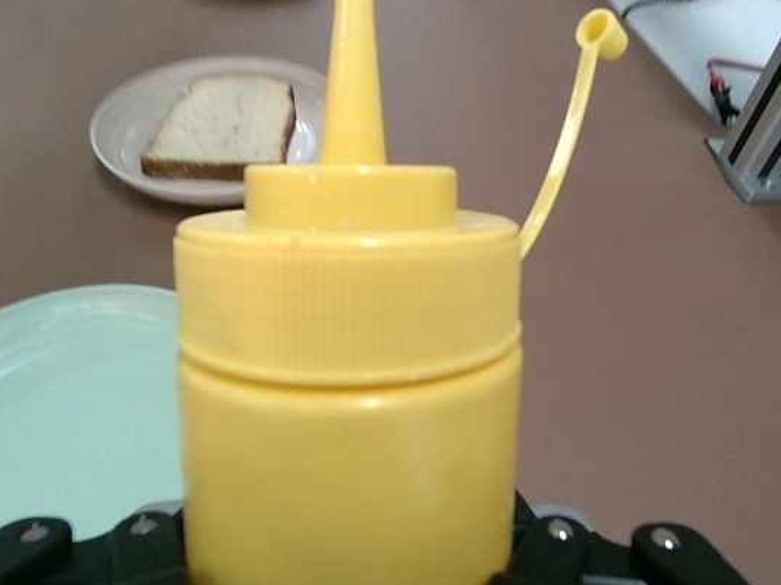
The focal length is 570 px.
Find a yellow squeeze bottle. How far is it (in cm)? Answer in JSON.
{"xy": [350, 352], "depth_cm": 7.6}
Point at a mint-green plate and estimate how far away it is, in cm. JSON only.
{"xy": [60, 421], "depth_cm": 27.7}
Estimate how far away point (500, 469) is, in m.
0.094
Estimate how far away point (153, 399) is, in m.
0.288
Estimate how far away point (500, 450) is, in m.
0.093
